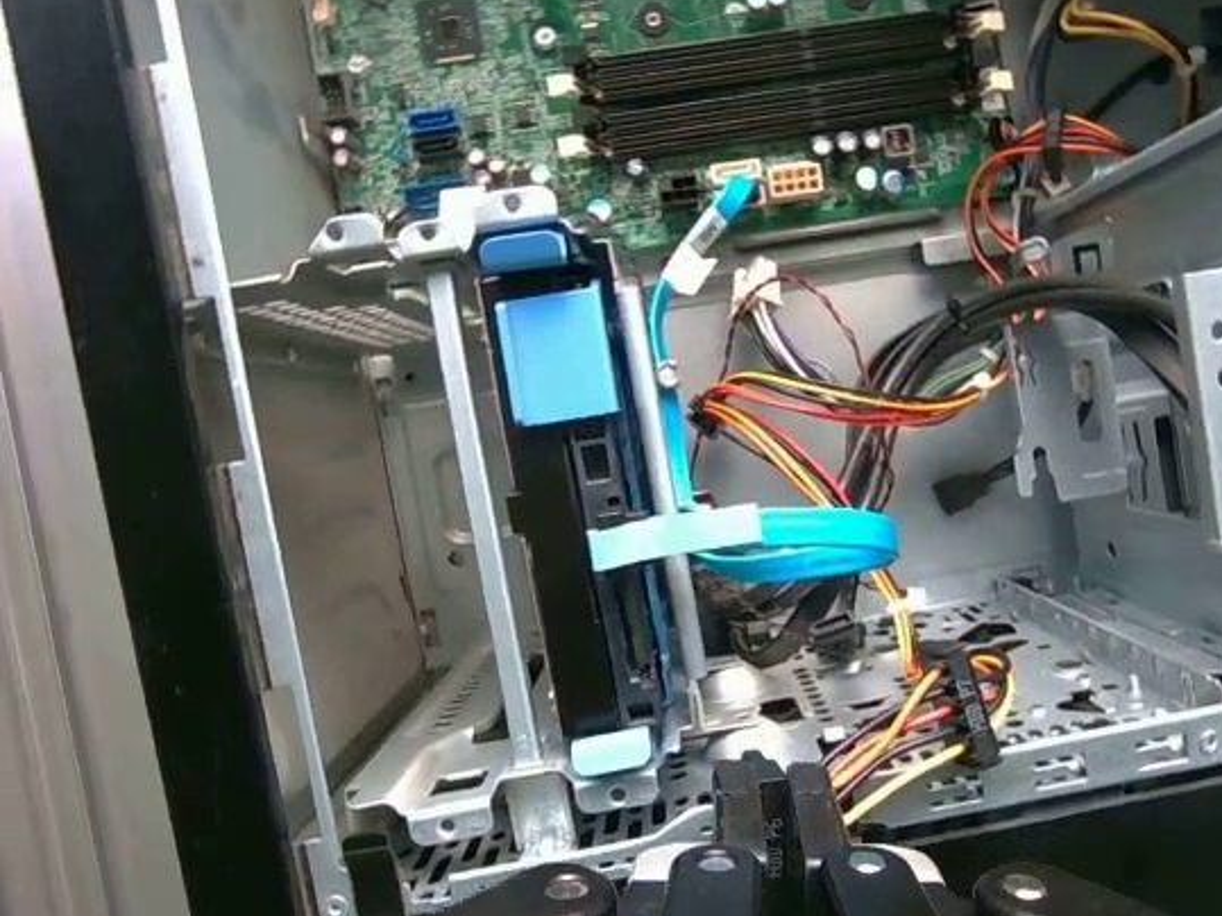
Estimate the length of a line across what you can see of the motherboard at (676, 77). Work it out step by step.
Real span ~ 23.5 cm
Edge pixels: (320, 77), (1003, 77)
Apparent span = 1003 - 320 = 683 px
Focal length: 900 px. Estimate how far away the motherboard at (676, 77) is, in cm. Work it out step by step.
Depth = focal length * real span / apparent span = 900 * 23.5 / 683 = 31.0 cm
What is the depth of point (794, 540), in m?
0.180
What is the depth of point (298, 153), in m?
0.291
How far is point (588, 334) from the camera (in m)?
0.185
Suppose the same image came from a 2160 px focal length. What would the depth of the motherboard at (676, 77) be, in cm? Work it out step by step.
Depth = focal length * real span / apparent span = 2160 * 23.5 / 683 = 74.3 cm
